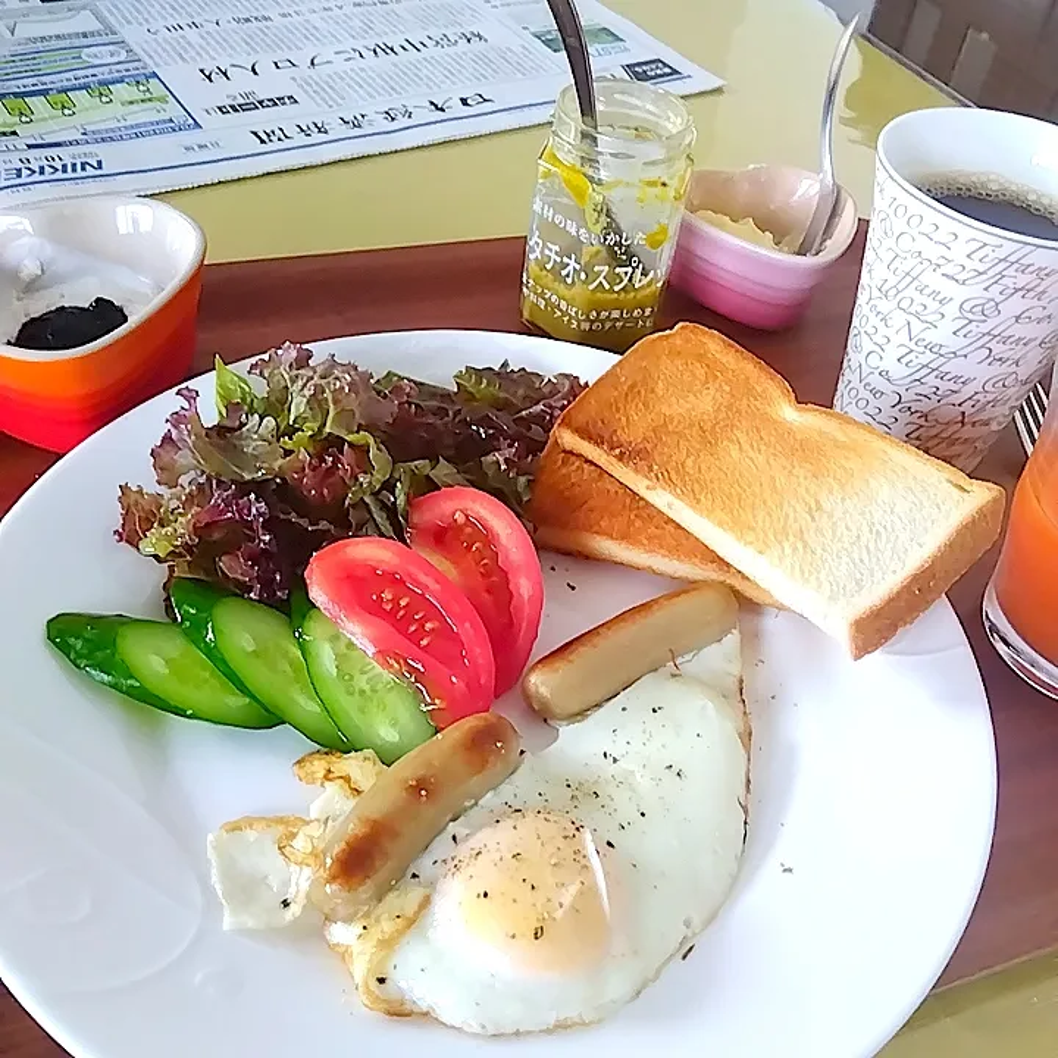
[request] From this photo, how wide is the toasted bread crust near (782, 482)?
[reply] 52 mm
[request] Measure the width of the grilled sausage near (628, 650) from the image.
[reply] 18 mm
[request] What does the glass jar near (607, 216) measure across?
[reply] 49 mm
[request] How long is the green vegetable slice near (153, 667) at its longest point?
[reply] 67 mm
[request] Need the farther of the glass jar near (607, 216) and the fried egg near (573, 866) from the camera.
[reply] the glass jar
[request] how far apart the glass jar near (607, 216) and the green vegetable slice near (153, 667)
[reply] 220 mm
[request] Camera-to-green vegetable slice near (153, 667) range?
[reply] 511 mm
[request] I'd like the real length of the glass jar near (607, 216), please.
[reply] 87 mm
